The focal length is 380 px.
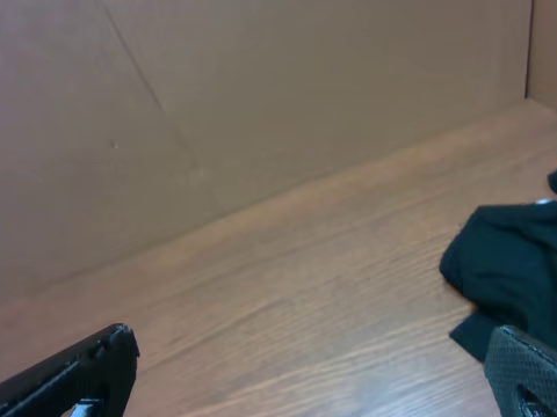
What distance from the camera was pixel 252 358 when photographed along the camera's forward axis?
1.703ft

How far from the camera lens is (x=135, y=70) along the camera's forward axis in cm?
58.9

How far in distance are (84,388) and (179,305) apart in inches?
23.39

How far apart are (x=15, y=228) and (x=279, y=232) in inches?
18.75

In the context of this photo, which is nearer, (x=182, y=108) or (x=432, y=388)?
(x=432, y=388)

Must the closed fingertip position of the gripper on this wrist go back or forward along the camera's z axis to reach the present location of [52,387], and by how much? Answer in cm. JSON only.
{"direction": "back", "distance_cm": 2.6}

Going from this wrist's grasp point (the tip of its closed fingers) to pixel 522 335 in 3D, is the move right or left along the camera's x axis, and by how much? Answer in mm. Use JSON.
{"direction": "right", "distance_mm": 46}

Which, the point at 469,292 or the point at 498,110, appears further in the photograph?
the point at 498,110

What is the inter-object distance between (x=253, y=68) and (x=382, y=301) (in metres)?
0.416

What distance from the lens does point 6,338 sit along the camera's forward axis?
0.737m

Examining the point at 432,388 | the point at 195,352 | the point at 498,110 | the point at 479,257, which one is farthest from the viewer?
the point at 498,110

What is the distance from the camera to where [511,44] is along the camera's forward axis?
0.664 metres

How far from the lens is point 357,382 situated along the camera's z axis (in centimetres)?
44.3

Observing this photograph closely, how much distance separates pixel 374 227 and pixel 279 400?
30.1 centimetres

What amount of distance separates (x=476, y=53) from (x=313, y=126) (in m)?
0.331

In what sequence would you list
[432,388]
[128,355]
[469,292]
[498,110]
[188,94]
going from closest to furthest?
[128,355]
[432,388]
[469,292]
[188,94]
[498,110]

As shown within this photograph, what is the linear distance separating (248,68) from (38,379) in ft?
1.985

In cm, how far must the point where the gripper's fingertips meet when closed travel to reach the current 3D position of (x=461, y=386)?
39.4

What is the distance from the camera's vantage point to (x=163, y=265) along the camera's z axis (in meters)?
0.739

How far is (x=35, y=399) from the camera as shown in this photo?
2.56 inches

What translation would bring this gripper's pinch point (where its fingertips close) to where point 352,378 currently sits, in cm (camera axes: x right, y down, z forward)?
(8.2, 17.2, 35.5)

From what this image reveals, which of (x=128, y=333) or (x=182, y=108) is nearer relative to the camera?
(x=128, y=333)

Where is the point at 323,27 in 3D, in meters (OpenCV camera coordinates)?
(0.072, -0.290, 0.594)

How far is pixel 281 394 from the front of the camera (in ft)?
1.533

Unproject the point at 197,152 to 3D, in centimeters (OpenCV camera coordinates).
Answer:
(-14.3, -10.1, 69.0)

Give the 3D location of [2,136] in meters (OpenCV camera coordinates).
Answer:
(-0.423, -0.112, 0.615)

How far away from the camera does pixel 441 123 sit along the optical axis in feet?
2.427
